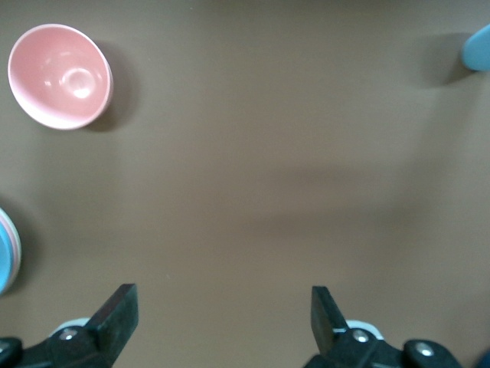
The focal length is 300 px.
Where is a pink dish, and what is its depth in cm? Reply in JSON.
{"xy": [60, 76], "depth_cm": 43.9}
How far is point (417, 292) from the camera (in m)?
0.545
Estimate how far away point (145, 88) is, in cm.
45.9
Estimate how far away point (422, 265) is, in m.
0.535
